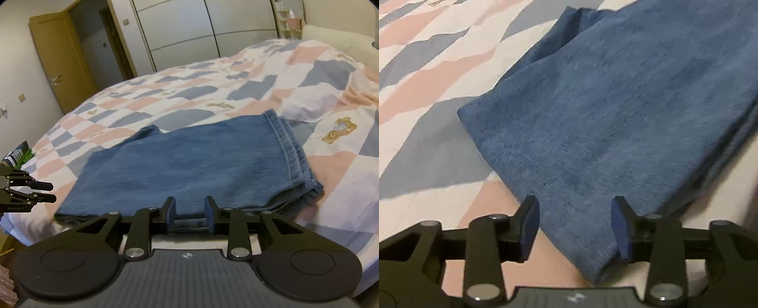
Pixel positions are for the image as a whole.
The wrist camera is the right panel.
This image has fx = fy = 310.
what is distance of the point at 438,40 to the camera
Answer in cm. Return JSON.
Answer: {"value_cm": 46.9}
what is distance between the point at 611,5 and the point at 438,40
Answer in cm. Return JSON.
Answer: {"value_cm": 29.5}
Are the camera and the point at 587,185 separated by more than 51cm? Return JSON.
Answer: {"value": false}
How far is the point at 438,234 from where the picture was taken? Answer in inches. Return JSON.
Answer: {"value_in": 3.5}
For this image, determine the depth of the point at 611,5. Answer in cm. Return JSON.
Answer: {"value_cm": 40.8}
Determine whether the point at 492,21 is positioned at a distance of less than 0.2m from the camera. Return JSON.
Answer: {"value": false}
